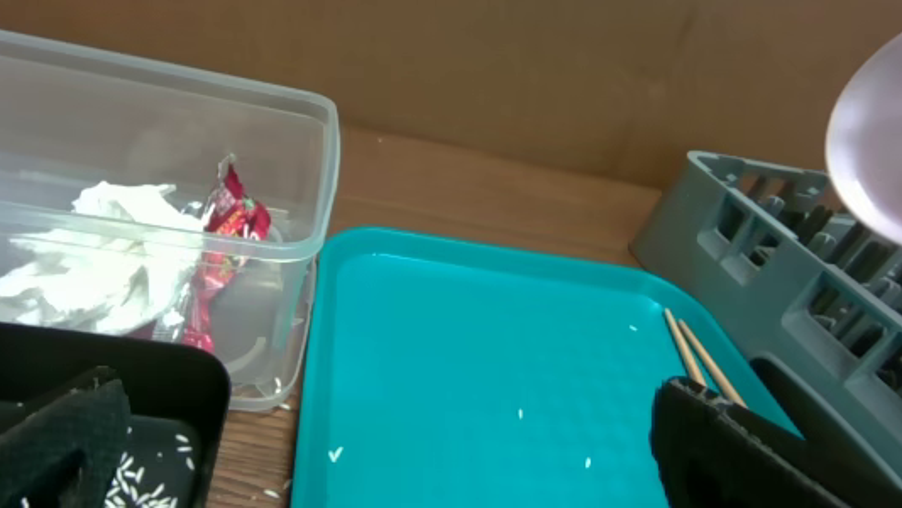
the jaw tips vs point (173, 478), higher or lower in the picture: Higher
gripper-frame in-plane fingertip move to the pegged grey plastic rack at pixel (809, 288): Right 27.1 centimetres, then down 13.2 centimetres
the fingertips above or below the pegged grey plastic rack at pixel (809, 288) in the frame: Below
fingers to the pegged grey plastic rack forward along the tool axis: 22.3 centimetres
